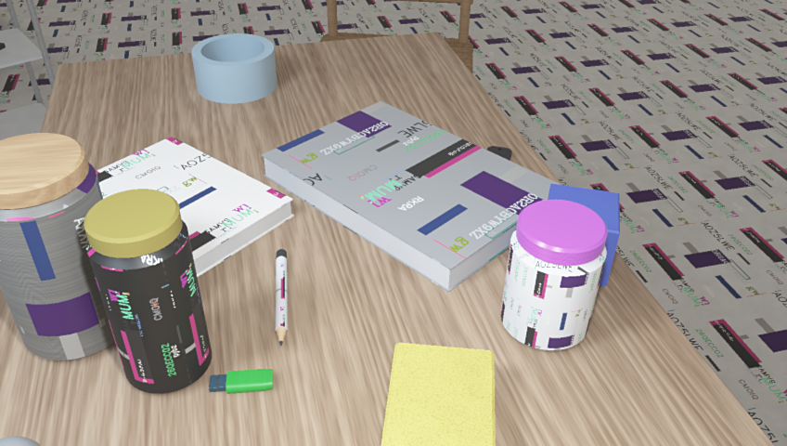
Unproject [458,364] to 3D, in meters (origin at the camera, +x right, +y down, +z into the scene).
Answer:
(0.044, 0.095, 0.478)

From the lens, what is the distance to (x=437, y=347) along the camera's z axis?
0.490 metres

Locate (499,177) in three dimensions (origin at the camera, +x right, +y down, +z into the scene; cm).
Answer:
(10.2, -4.3, 67.9)

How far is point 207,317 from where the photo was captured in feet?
1.827

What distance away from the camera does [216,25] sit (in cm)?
334.3

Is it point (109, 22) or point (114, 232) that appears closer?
point (114, 232)

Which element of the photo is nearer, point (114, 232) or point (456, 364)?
point (114, 232)

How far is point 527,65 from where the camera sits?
303.1 cm

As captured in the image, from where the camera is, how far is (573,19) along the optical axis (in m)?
3.481

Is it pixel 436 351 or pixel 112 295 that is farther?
pixel 436 351

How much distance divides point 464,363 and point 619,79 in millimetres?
2698

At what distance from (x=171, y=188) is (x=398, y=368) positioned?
0.314 meters

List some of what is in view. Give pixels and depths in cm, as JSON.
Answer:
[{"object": "pen", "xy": [281, 295], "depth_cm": 56.5}, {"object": "jar", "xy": [149, 288], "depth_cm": 43.4}]

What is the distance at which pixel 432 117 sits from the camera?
828mm

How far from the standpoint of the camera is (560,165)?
2.382 meters

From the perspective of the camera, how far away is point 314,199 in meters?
0.675

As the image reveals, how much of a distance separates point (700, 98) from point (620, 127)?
1.498 ft

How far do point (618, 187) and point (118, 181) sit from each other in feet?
6.191
